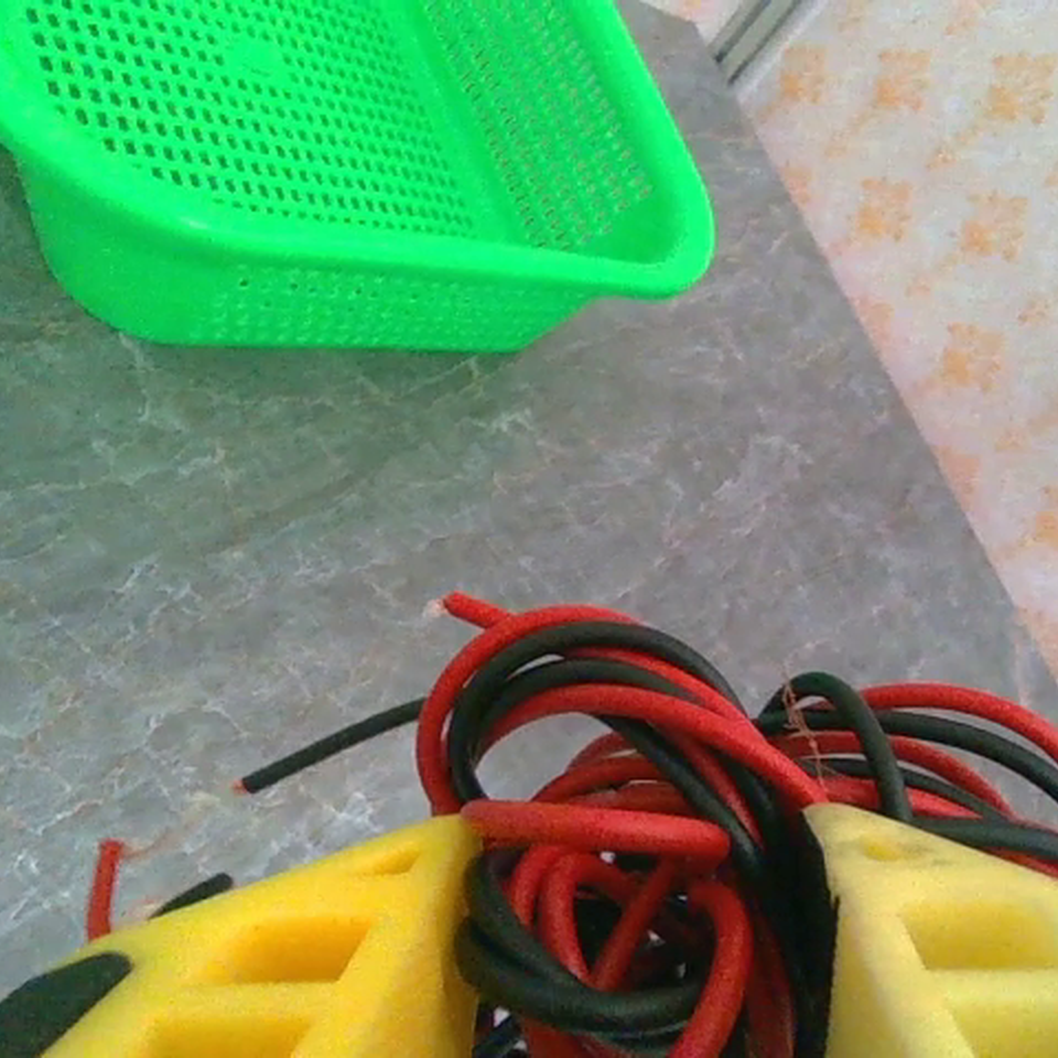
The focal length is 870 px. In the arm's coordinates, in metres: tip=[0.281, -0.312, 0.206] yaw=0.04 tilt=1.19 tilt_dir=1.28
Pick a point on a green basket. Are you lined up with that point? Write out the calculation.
Green basket: at (419, 175)
Going straight down, the gripper lands at: (648, 852)
Offset right in the picture ≈ 0.000 m
Offset up in the picture ≈ 0.348 m
Picture right, in the arm's axes = (cos(yaw), sin(yaw)) = (cos(0.04), sin(0.04)) = (0.999, 0.040)
Picture up, in the arm's axes = (-sin(yaw), cos(yaw)) = (-0.040, 0.999)
Move = offset right × picture right + offset up × picture up = 0.000 × (0.999, 0.040) + 0.348 × (-0.040, 0.999) = (-0.014, 0.348) m
Target = tip + move = (0.281, -0.312) + (-0.014, 0.348) = (0.267, 0.036) m
Distance to move = √((-0.014)² + 0.348²) = 0.348 m
Lined up (within 0.02 m)? 0.348 ≥ 0.02, so no
